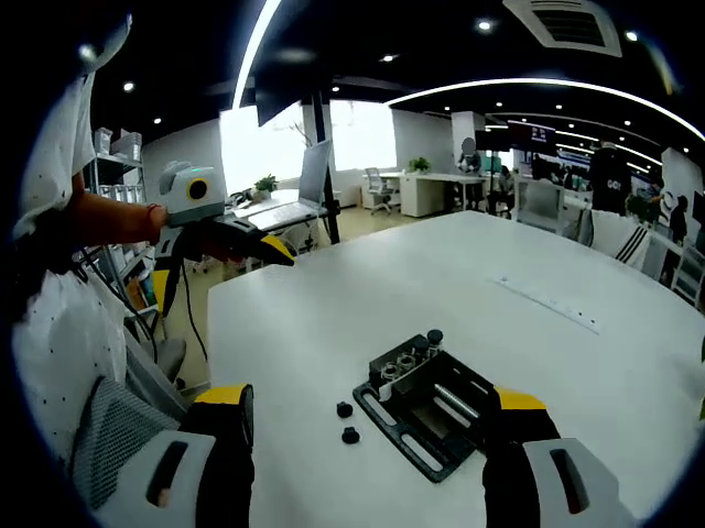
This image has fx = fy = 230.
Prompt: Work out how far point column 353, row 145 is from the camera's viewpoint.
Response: I'd estimate 4350 mm.

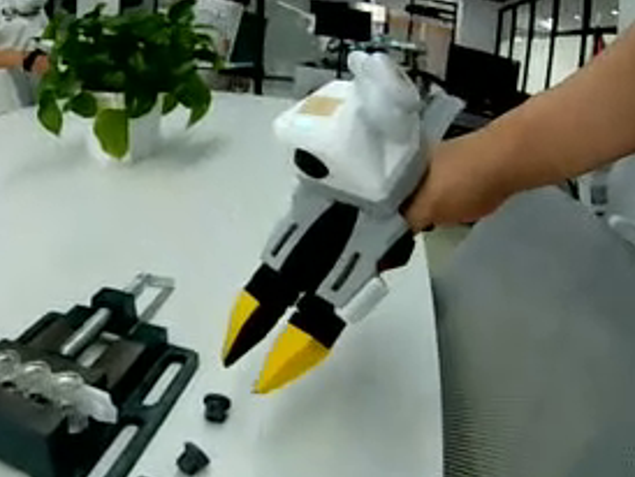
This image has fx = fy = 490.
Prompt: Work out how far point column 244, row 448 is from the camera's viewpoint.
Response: I'd estimate 278 mm.

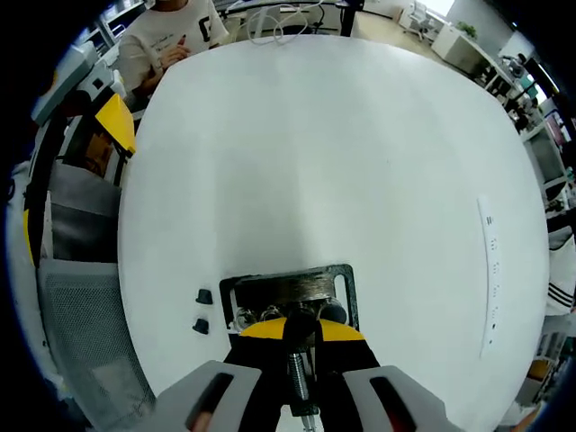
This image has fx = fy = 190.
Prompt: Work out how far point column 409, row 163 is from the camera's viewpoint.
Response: I'd estimate 216 mm.

